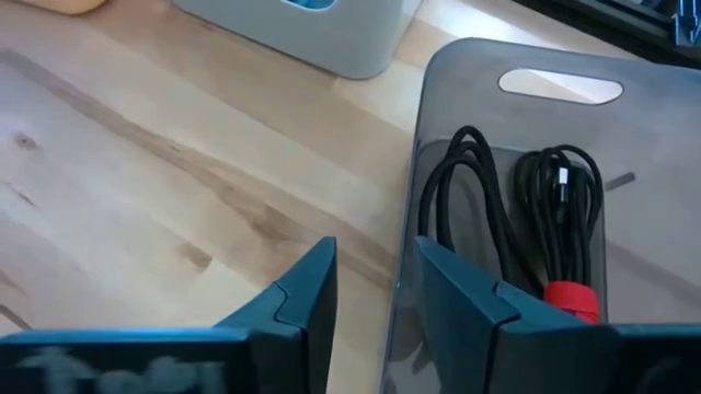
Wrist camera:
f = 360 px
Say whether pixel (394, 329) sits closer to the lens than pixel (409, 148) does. Yes
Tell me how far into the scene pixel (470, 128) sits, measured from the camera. About 21.7 cm
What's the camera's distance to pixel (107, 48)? About 25.7 cm
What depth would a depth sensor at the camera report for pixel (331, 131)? About 23.7 cm
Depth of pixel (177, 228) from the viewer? About 21.8 cm
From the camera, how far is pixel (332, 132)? About 23.7 cm
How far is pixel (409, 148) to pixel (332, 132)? About 5.2 cm
